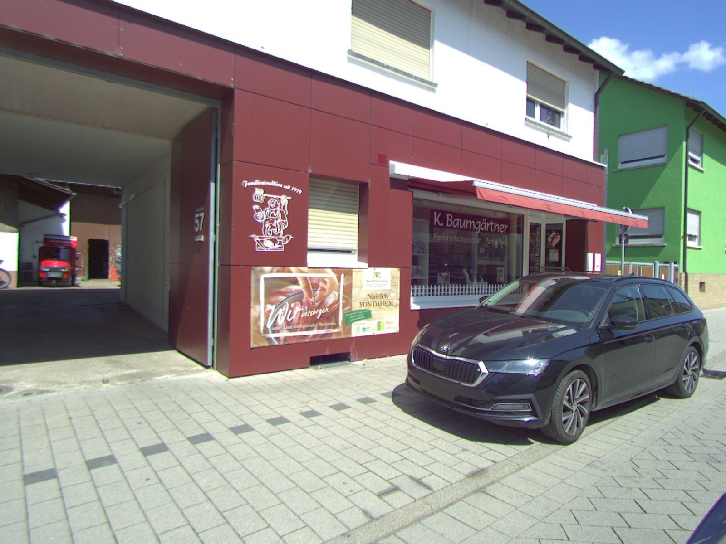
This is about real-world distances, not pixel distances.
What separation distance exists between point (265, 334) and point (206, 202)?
1.93m

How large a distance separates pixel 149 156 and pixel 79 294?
6.80 metres

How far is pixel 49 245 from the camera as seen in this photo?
1771 centimetres

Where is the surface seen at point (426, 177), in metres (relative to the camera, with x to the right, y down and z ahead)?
(1.05, -1.51, 7.36)

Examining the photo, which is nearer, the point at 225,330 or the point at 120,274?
the point at 225,330

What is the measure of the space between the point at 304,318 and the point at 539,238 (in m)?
8.19

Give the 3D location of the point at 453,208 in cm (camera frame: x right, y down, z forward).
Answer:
(182, -122, 897)

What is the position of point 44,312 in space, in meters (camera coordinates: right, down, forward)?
(-7.25, 0.88, 10.55)

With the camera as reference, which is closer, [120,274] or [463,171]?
[463,171]

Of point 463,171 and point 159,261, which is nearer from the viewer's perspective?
point 463,171

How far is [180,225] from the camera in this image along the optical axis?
7.18m

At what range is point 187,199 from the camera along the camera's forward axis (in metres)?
6.92

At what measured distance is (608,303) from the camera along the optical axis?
4.41 metres

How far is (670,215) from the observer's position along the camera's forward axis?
51.9 feet

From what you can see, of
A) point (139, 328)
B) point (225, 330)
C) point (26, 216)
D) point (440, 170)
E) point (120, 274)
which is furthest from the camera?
point (26, 216)

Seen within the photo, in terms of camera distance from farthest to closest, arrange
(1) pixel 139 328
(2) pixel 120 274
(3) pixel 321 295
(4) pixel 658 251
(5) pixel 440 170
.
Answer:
(4) pixel 658 251 > (2) pixel 120 274 > (1) pixel 139 328 > (5) pixel 440 170 > (3) pixel 321 295

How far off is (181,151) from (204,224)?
5.38 feet

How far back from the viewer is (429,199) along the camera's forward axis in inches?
323

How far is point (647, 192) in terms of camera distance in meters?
16.5

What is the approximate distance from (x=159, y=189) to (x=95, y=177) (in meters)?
3.60

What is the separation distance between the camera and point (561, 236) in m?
11.3

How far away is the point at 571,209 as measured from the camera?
7697 mm

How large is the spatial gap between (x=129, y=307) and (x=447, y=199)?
339 inches
